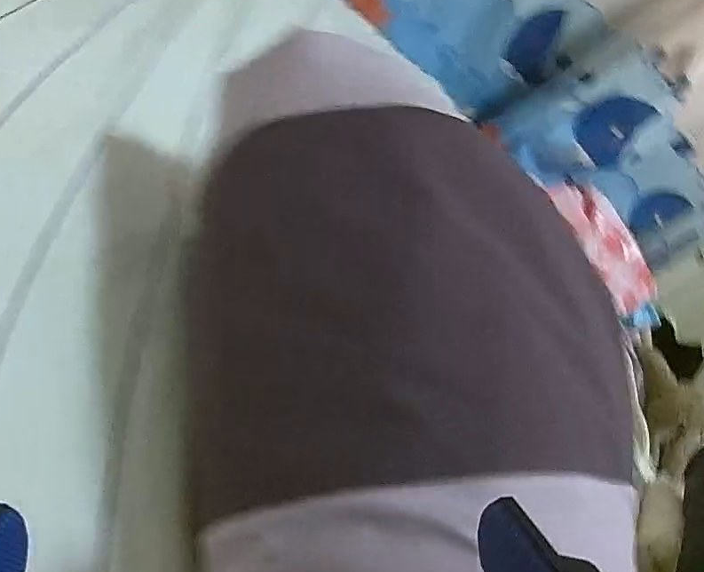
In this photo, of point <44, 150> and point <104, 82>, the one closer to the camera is point <44, 150>.
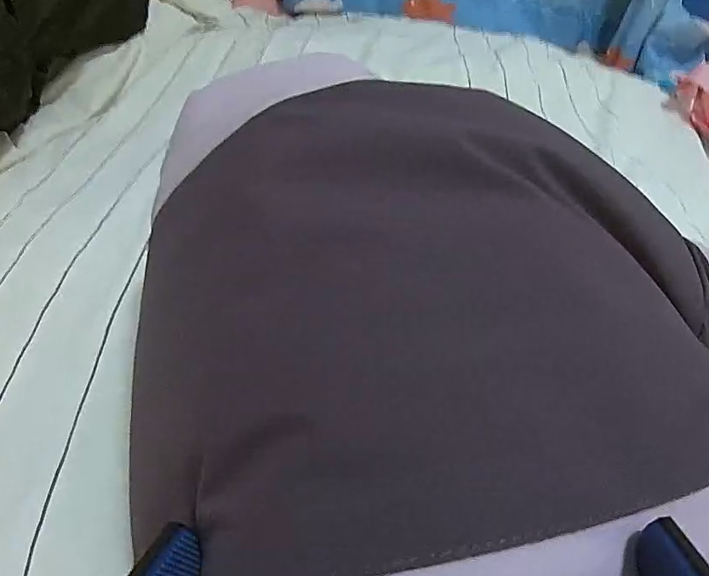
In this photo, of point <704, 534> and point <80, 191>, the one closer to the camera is point <704, 534>.
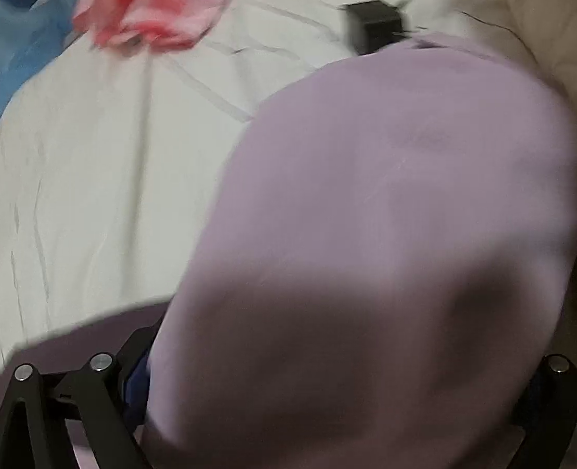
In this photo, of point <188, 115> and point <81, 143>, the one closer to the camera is point <188, 115>.
